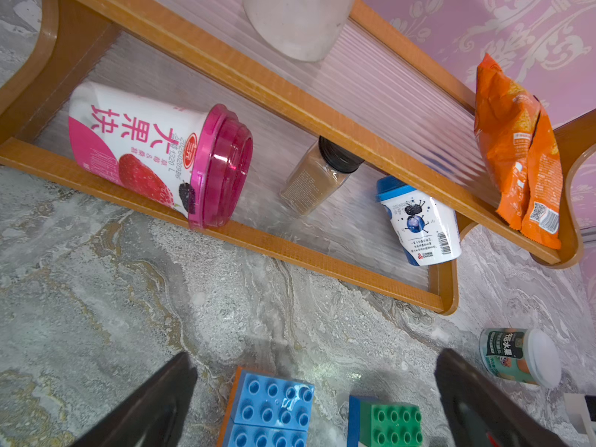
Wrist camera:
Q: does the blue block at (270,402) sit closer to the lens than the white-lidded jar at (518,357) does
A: Yes.
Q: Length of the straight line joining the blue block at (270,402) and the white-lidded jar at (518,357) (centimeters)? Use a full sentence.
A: Measured point to point, the blue block at (270,402) and the white-lidded jar at (518,357) are 34.2 centimeters apart.
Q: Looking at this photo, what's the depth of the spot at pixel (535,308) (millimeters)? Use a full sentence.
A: The spot at pixel (535,308) appears at a camera distance of 460 millimeters.
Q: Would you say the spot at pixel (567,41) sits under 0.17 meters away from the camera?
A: No.
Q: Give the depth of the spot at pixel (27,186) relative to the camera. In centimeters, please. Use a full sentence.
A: The spot at pixel (27,186) is at a depth of 22.1 centimeters.
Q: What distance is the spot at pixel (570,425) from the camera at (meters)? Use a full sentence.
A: The spot at pixel (570,425) lies at roughly 0.403 meters from the camera.
